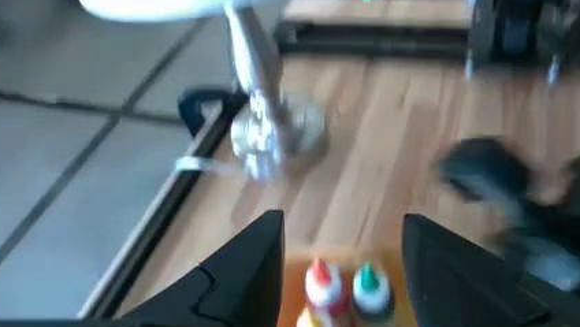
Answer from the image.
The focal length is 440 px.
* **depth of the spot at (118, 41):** 115.3 in
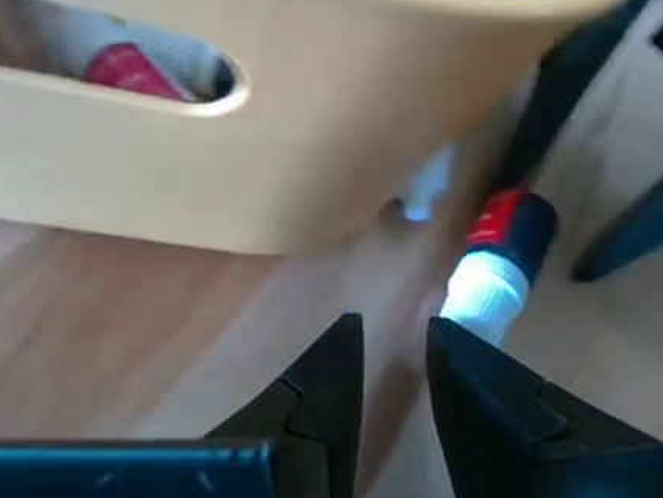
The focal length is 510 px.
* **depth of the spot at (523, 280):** 4.4 in
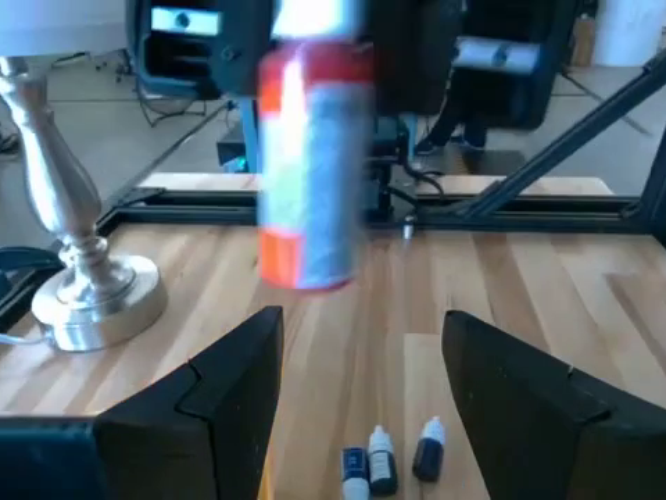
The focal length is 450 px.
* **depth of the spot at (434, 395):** 14.7 in
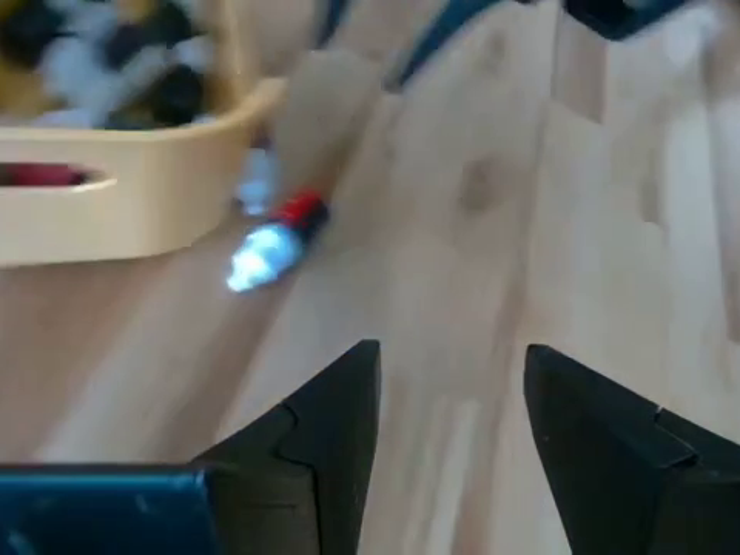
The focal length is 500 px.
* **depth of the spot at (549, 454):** 3.5 in
